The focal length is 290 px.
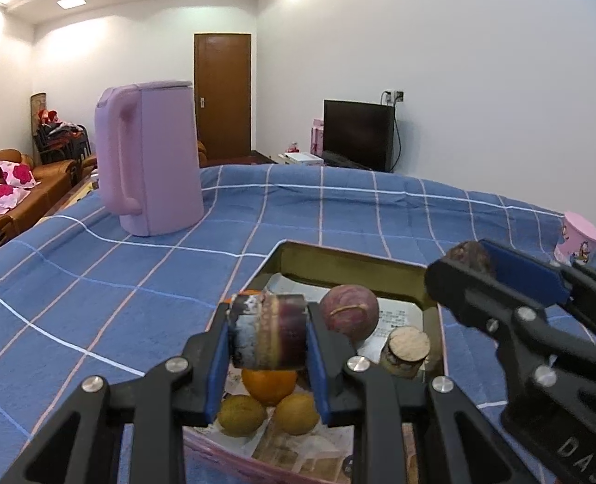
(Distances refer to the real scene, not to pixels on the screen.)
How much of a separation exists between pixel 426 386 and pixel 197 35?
15.025 feet

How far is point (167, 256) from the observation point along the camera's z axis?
310 millimetres

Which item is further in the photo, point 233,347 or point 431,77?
point 431,77

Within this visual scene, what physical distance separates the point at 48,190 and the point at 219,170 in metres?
2.517

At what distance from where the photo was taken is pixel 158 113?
0.299 meters

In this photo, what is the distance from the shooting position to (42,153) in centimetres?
243.3

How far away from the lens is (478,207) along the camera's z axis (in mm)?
424

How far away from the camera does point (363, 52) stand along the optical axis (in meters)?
1.693

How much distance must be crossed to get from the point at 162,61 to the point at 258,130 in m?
1.862

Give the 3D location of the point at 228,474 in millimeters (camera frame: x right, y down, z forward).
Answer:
(-33, 127, 112)

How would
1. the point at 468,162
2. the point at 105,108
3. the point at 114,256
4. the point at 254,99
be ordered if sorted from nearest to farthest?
the point at 105,108 < the point at 114,256 < the point at 468,162 < the point at 254,99

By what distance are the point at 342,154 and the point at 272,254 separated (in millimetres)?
1891

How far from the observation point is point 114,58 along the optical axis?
2724mm

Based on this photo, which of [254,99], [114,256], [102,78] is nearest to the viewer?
[114,256]

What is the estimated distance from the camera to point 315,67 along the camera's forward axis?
2.331 meters

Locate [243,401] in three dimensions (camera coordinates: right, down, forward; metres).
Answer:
(-0.029, 0.091, 0.141)

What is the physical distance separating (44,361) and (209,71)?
14.389 feet

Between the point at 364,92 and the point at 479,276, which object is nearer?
the point at 479,276

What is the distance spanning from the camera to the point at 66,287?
0.230 m

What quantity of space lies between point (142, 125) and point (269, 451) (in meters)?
0.359

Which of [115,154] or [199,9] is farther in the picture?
[199,9]

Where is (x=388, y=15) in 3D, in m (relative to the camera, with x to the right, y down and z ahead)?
(0.643, -1.473, 1.347)

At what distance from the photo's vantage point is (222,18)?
3.162 metres
